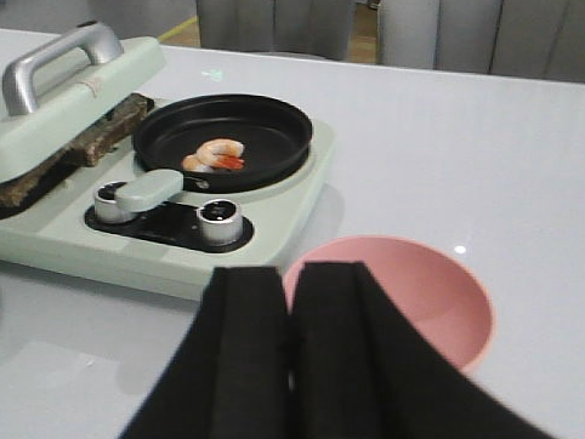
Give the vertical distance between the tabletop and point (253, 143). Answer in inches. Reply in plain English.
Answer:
It's 2.2 inches up.
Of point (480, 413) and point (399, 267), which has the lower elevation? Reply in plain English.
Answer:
Point (399, 267) is lower.
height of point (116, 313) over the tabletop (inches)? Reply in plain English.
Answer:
Its height is 0.0 inches.
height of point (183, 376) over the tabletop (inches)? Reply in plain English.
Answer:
It's 10.0 inches up.
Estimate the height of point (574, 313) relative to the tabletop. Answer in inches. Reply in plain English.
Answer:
Its height is 0.0 inches.
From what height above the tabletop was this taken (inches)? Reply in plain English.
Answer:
The camera is at 12.5 inches.
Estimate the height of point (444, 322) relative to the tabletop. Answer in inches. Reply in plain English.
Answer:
It's 1.2 inches up.
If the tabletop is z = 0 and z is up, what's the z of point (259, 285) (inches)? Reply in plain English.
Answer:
Its height is 9.8 inches.
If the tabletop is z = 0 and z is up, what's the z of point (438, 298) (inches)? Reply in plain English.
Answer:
It's 1.6 inches up.
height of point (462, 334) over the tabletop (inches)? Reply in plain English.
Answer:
It's 1.3 inches up.
